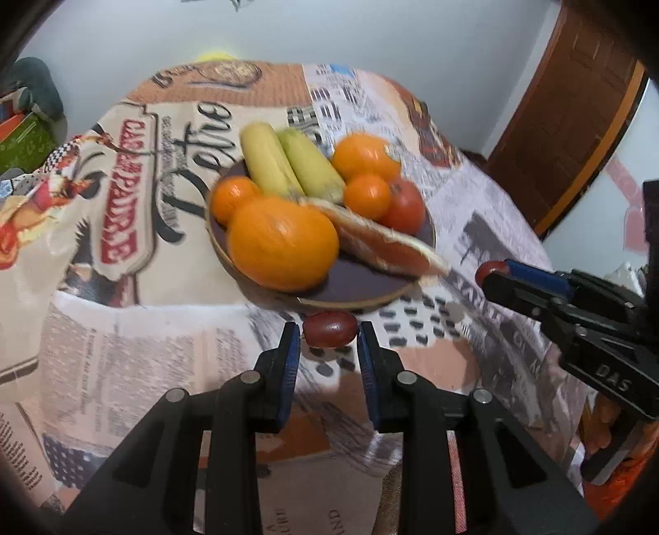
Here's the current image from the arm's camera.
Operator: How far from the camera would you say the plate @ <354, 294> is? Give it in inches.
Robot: 6.5 inches
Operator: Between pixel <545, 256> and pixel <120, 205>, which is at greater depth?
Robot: pixel <545, 256>
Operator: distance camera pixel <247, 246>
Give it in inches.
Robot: 4.7 inches
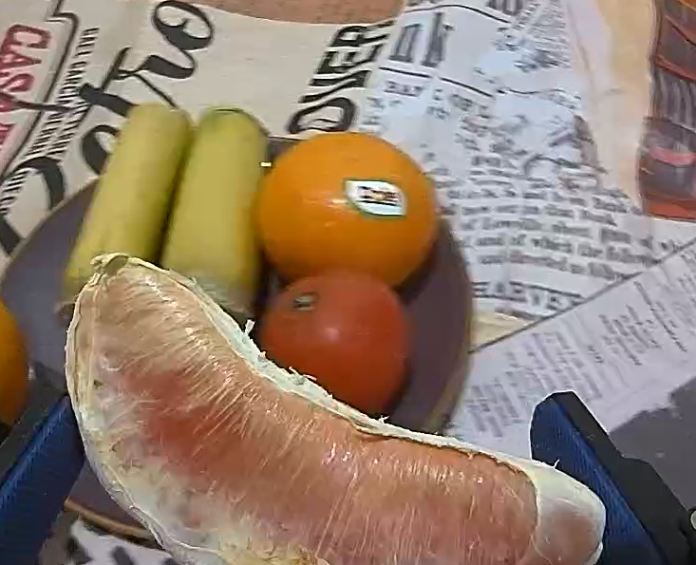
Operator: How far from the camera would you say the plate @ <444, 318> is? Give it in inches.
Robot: 8.4 inches
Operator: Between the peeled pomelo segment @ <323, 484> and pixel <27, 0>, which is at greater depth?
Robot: pixel <27, 0>
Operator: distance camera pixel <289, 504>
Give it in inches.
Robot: 3.5 inches
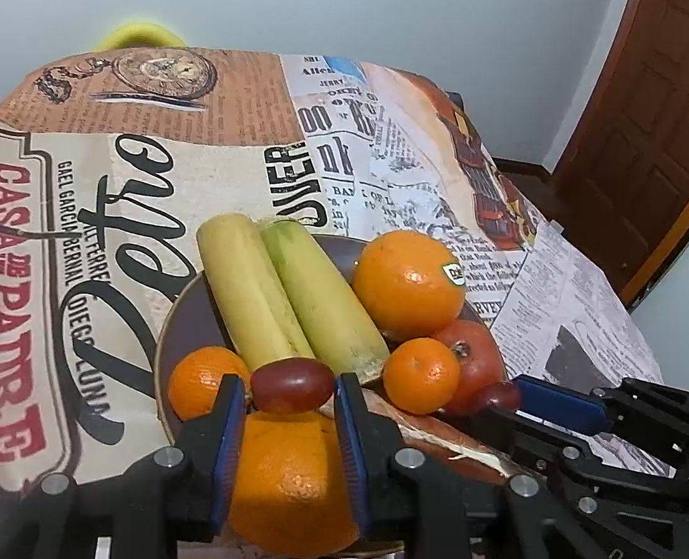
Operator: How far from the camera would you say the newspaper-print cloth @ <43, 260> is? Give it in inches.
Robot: 8.0 inches
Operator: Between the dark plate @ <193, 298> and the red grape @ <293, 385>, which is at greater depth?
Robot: the dark plate
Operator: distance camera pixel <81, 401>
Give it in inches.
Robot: 5.8 inches
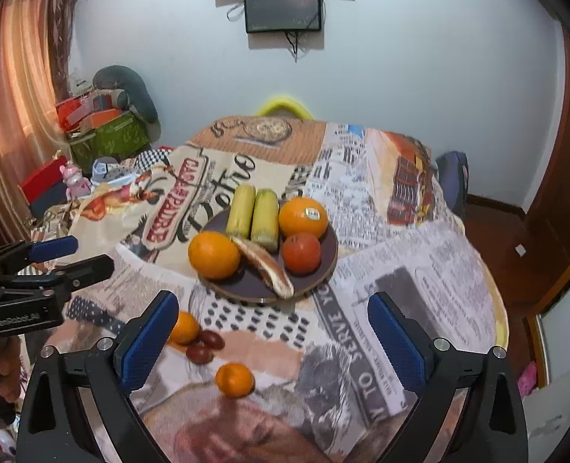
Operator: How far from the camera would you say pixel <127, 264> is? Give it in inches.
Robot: 11.6 inches
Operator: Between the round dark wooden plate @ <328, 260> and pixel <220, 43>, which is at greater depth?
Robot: pixel <220, 43>
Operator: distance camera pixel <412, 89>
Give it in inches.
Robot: 40.0 inches
